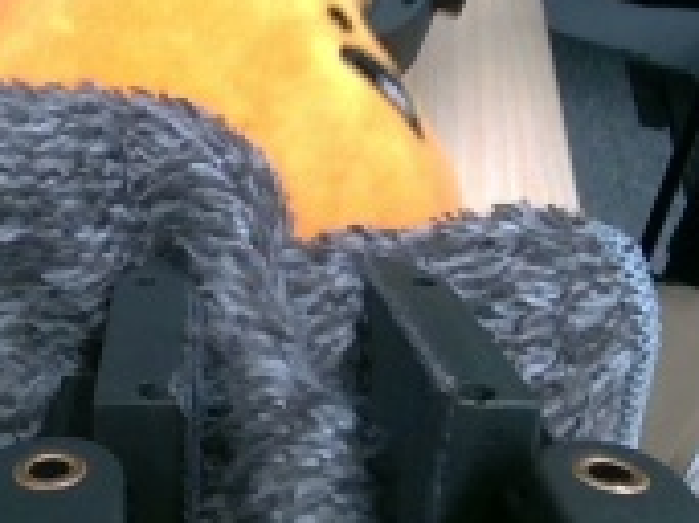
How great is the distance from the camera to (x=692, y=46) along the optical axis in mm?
1486

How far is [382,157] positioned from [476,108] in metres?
0.18

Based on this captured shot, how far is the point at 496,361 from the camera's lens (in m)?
0.08

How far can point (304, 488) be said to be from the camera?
85 millimetres

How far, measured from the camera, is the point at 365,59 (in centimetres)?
15.8

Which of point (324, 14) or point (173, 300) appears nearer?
point (173, 300)

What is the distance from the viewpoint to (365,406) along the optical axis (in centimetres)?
9.5

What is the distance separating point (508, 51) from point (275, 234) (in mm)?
264

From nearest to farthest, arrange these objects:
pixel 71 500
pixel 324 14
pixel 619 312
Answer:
pixel 71 500 → pixel 619 312 → pixel 324 14

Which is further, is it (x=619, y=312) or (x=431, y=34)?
(x=431, y=34)

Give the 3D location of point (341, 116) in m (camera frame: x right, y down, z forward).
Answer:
(-0.002, -0.024, 0.147)

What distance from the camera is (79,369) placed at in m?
0.09

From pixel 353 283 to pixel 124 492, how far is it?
0.04 meters

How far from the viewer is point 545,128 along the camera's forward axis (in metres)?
0.32

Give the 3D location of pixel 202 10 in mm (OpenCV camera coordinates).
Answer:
(-25, -43, 151)

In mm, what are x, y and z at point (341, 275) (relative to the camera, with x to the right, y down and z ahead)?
(-1, 2, 103)

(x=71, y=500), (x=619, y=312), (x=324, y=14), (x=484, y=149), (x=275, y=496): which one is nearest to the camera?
(x=71, y=500)

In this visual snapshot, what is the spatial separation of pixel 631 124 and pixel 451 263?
1.45 metres

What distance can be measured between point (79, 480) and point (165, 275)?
31mm

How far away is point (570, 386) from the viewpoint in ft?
0.33

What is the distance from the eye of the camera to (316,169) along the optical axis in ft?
0.46

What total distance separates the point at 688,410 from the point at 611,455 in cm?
32.9

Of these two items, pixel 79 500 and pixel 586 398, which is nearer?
pixel 79 500
